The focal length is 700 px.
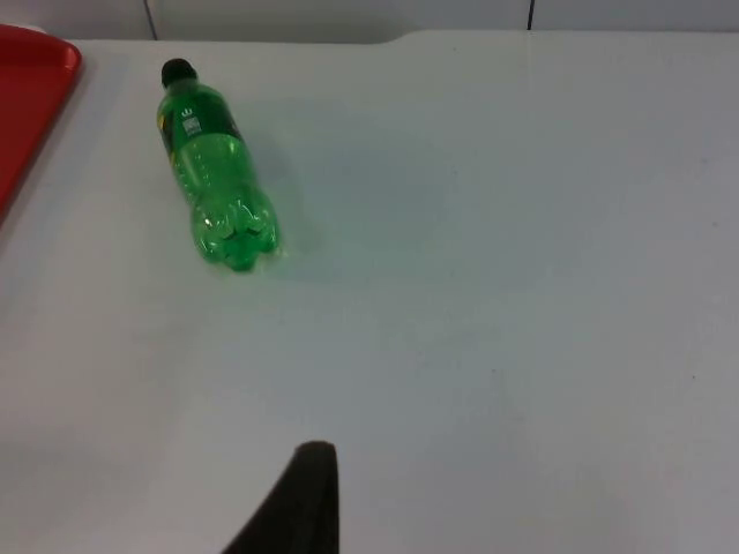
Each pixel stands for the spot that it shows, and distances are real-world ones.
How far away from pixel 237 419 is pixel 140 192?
24.2 centimetres

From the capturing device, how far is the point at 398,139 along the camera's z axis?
0.625 metres

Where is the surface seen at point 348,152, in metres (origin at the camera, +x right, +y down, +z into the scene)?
(-0.018, -0.126, 0.615)

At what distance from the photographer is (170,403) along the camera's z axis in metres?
0.459

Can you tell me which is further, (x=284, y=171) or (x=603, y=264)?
(x=284, y=171)

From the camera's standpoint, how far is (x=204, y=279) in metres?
0.526

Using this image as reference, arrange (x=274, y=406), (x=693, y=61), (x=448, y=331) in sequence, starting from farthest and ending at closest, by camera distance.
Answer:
(x=693, y=61) > (x=448, y=331) > (x=274, y=406)

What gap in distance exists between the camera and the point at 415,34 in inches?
28.83

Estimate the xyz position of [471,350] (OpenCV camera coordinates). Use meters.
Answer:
(0.070, 0.036, 0.477)

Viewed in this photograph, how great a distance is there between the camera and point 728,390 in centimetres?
45.1

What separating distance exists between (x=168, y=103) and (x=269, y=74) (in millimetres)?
152

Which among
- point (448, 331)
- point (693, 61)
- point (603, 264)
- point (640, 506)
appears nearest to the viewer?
point (640, 506)

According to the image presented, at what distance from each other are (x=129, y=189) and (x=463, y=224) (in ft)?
0.914

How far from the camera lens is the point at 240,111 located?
0.657 meters

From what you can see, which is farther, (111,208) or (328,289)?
(111,208)

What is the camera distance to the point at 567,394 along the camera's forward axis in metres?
0.454

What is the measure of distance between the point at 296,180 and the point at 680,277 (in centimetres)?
30.9

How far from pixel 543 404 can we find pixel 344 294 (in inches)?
6.27

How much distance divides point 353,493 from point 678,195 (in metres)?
0.356

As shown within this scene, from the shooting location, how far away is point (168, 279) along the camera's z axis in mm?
527

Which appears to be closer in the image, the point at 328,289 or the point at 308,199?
the point at 328,289

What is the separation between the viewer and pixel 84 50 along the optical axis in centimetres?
73.1

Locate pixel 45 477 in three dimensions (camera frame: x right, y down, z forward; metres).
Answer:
(-0.195, 0.109, 0.429)
